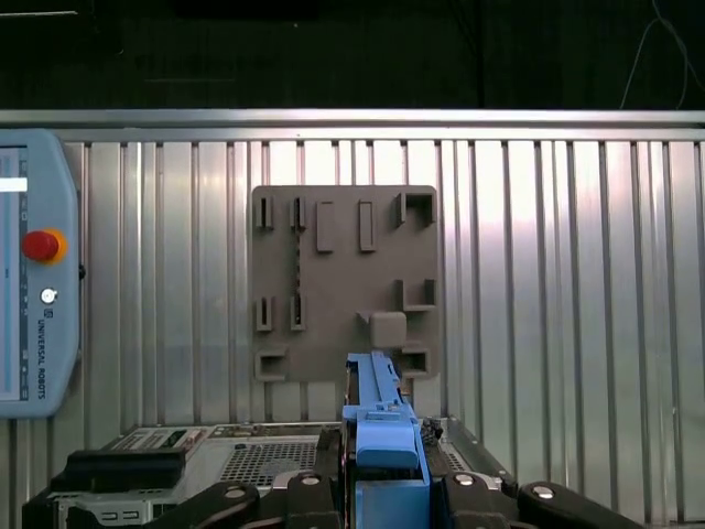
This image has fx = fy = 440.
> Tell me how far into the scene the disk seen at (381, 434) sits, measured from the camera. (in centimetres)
13.4 centimetres
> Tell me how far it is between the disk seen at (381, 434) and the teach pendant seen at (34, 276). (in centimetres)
44.9 centimetres
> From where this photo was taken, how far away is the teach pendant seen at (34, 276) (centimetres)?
43.6 centimetres
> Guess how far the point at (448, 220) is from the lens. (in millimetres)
503 millimetres
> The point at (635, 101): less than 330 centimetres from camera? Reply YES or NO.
YES
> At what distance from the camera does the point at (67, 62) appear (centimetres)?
127.3 centimetres
